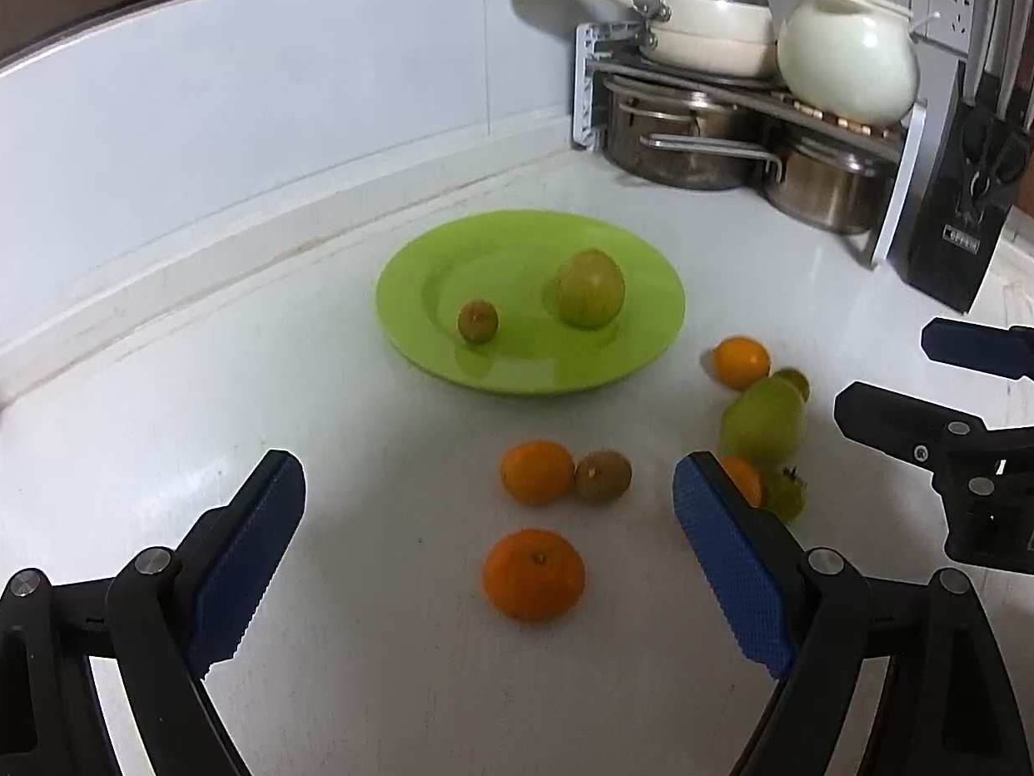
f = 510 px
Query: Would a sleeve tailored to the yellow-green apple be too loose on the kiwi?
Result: Yes.
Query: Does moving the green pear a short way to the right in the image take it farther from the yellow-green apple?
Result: Yes.
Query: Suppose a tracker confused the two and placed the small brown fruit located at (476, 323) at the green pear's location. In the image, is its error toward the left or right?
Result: Right.
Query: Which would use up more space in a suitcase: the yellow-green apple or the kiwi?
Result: The yellow-green apple.
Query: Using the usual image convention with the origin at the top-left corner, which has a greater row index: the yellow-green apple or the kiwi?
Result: The kiwi.
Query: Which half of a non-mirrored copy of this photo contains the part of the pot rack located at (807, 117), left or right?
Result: Right.
